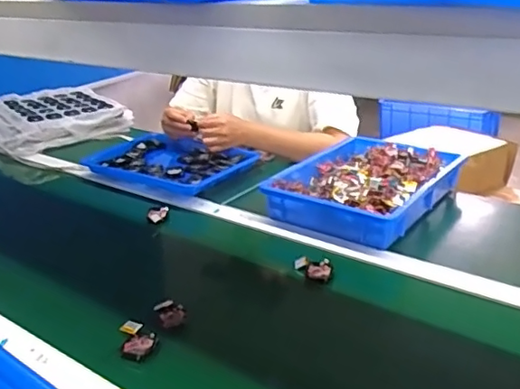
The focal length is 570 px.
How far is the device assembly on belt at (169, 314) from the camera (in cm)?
74.7
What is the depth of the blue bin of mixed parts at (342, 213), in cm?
105.4
